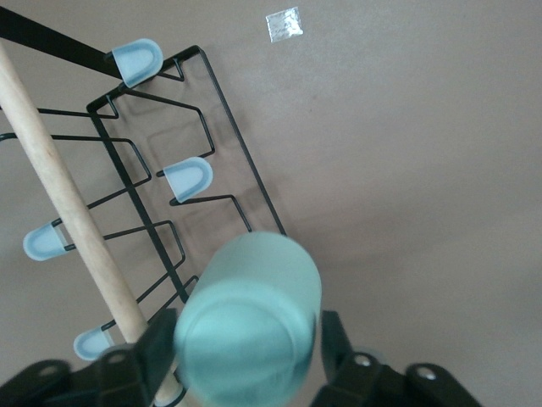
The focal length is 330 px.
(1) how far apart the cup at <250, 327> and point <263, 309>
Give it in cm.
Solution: 0.9 centimeters
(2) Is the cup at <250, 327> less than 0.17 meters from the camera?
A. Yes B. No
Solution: A
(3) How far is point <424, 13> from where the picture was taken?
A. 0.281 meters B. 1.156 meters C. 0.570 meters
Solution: A
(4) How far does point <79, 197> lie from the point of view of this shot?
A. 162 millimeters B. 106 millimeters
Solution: A
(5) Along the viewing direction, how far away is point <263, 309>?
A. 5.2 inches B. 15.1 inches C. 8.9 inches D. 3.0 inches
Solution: A
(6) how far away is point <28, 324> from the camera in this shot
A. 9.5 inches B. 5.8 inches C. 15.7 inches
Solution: C
